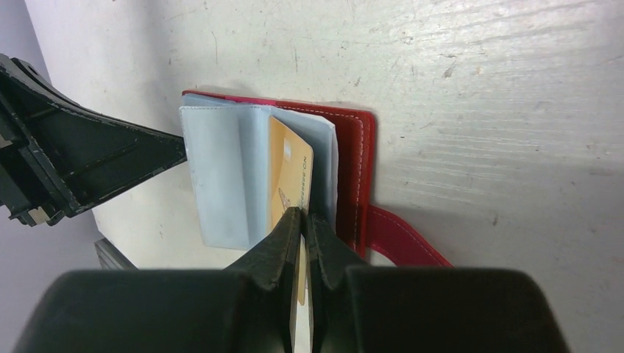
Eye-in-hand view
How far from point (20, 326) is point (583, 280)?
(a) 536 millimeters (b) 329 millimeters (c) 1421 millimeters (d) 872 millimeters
d
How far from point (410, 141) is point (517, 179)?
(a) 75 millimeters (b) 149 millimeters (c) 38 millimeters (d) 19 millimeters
c
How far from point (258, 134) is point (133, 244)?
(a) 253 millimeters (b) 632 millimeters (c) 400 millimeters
c
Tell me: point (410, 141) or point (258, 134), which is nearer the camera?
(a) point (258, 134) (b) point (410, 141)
b
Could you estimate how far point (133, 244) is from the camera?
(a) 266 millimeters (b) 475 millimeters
b
